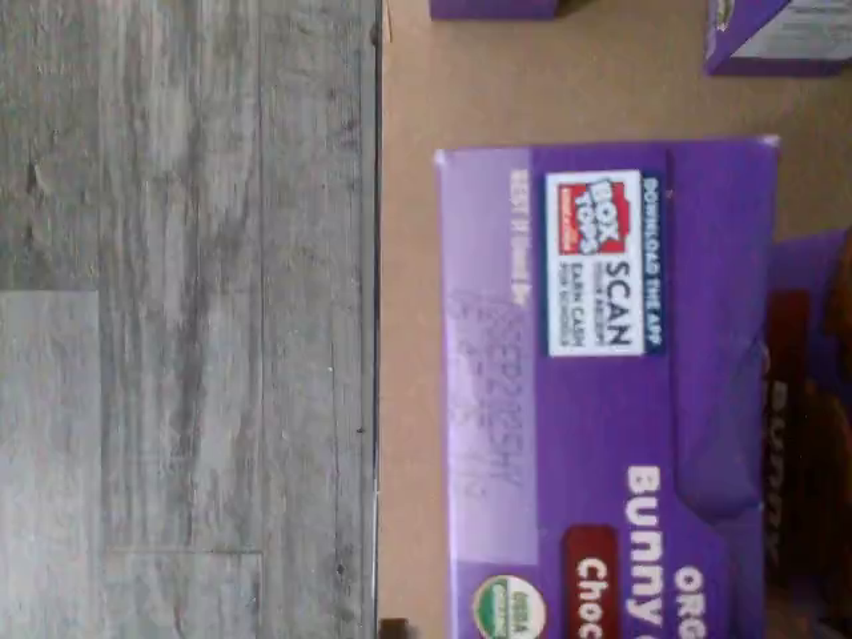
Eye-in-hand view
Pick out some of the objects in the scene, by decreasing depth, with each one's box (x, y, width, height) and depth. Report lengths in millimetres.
1. purple snack box: [706, 0, 146, 76]; 262 mm
2. purple snack box: [764, 232, 88, 406]; 219 mm
3. purple snack box: [437, 138, 340, 501]; 107 mm

